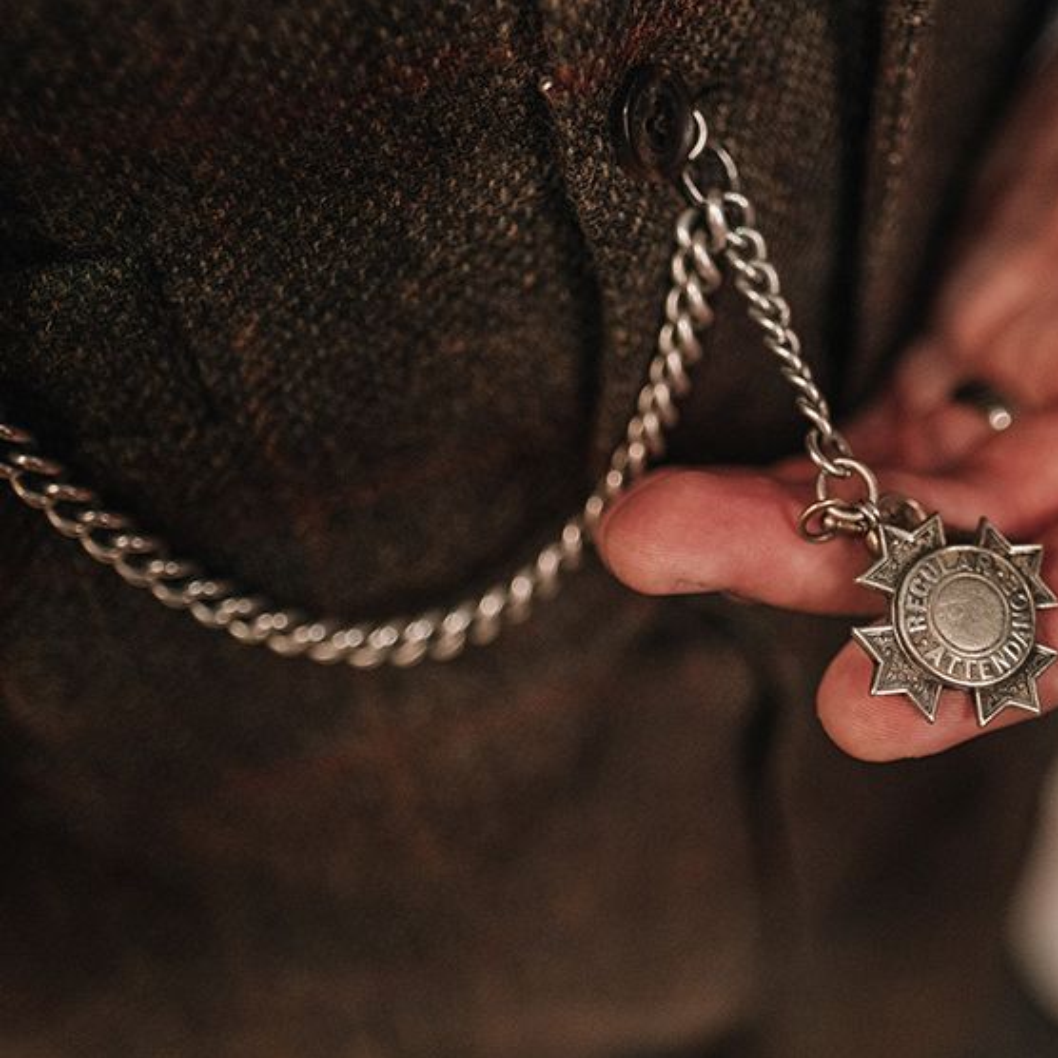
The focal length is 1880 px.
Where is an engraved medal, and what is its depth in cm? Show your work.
Pixel: (958, 619)
Edges: (881, 528), (1038, 712)
Size in pixels = √((1038 - 881)² + (712 - 528)²) = 242 px
Actual size ≈ 3.4 cm
Distance from the camera = focal length × actual size / size in pixels = 1880 × 3.4 / 242 = 26.4 cm
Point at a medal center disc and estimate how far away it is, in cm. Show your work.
Pixel: (965, 615)
Edges: (916, 562), (1017, 670)
Size in pixels = √((1017 - 916)² + (670 - 562)²) = 148 px
Actual size ≈ 2.1 cm
Distance from the camera = focal length × actual size / size in pixels = 1880 × 2.1 / 148 = 26.7 cm
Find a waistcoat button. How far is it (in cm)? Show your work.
Pixel: (653, 122)
Edges: (653, 63), (653, 179)
Size in pixels = 179 - 63 = 116 px
Actual size ≈ 1.5 cm
Distance from the camera = focal length × actual size / size in pixels = 1880 × 1.5 / 116 = 24.3 cm
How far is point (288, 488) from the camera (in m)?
0.270
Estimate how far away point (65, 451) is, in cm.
25.2
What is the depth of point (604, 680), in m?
0.317
